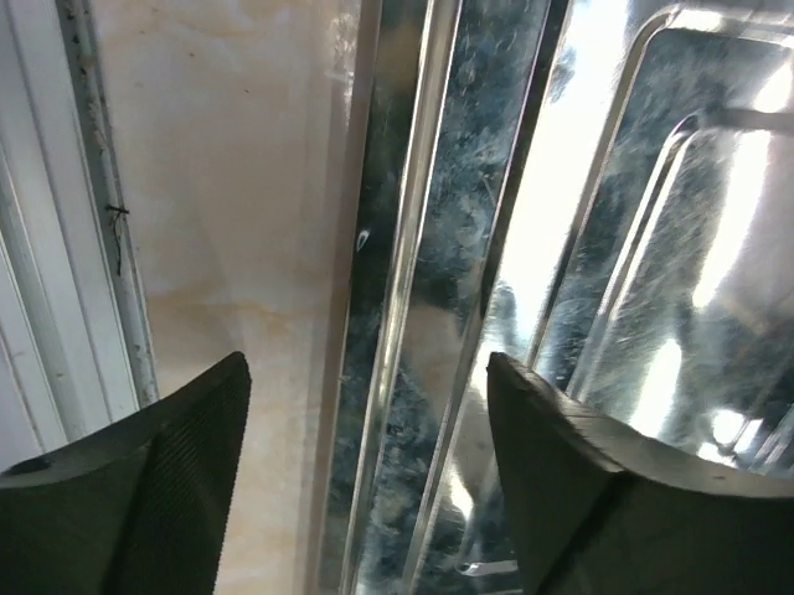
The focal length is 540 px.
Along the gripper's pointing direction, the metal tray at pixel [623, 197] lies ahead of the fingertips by 2.9 centimeters.
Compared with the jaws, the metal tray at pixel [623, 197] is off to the right.
